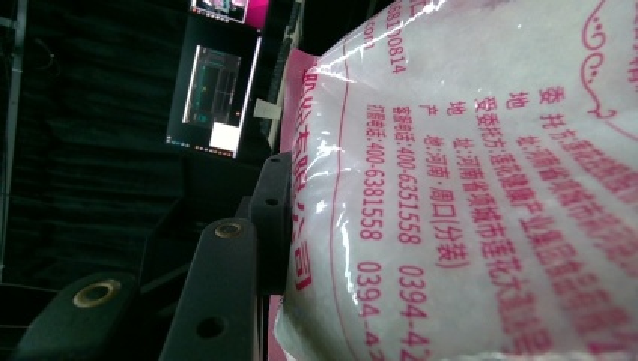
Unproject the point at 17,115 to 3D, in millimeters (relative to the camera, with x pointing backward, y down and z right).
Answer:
(-2107, -428, -1960)

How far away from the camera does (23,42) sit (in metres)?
2.010

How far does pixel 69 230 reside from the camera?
2330 mm

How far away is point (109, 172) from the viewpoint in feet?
7.443

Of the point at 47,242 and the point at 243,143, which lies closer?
the point at 243,143

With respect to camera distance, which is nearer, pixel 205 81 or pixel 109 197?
pixel 205 81

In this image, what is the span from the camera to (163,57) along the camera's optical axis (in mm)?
2129

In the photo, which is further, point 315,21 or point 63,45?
point 63,45

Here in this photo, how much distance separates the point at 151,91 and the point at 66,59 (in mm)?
526

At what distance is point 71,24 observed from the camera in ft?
6.609

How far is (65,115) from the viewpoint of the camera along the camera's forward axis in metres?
2.145

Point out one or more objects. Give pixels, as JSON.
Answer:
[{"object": "digits", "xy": [405, 181]}]

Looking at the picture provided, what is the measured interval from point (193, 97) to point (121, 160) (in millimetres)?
829

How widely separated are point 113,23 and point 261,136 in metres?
1.194

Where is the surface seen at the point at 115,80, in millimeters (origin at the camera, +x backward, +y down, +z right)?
(-2127, -659, -1338)

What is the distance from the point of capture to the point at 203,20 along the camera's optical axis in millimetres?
1797

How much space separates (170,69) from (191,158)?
60.8 cm

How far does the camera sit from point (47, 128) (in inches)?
84.63
